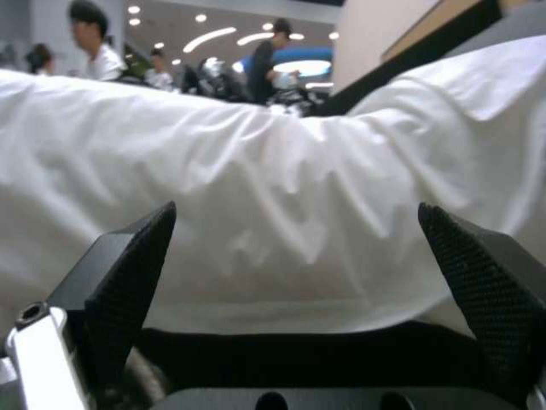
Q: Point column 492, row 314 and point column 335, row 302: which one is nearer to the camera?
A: point column 492, row 314
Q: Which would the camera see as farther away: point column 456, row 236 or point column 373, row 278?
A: point column 373, row 278
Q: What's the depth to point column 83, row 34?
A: 156.3 cm
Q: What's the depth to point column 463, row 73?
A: 28.0 cm
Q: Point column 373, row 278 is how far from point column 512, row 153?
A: 13.8 cm
